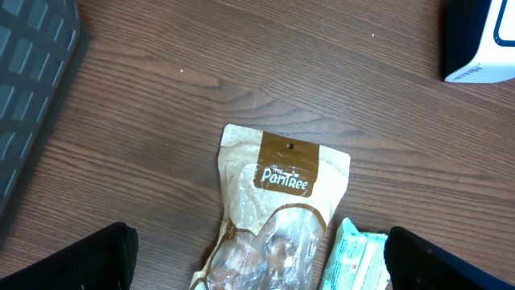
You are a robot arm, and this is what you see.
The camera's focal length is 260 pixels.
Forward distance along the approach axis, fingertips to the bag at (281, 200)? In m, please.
0.157

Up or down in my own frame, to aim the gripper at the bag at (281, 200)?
down

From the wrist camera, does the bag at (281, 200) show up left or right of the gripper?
right

